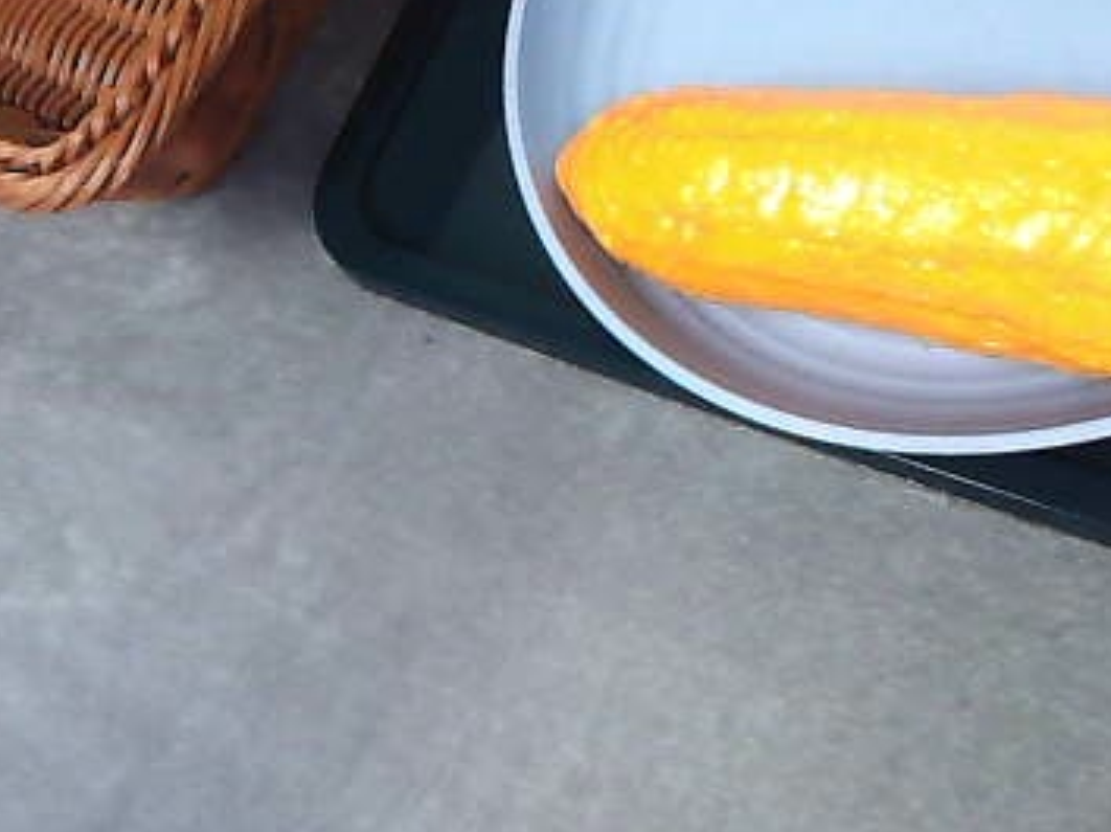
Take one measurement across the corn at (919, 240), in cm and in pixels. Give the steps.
Physical span: about 4.1 cm
Opposite edges: (910, 330), (936, 96)
Span in pixels = sqrt((936 - 910)^2 + (330 - 96)^2) = 235 px
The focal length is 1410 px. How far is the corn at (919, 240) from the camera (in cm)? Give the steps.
Distance = focal length * physical span / span in pixels = 1410 * 4.1 / 235 = 24.6 cm
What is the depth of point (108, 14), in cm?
39.3
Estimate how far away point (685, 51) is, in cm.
32.4
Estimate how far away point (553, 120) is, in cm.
31.3
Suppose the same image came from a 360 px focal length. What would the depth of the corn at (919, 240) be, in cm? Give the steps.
Distance = focal length * physical span / span in pixels = 360 * 4.1 / 235 = 6.3 cm
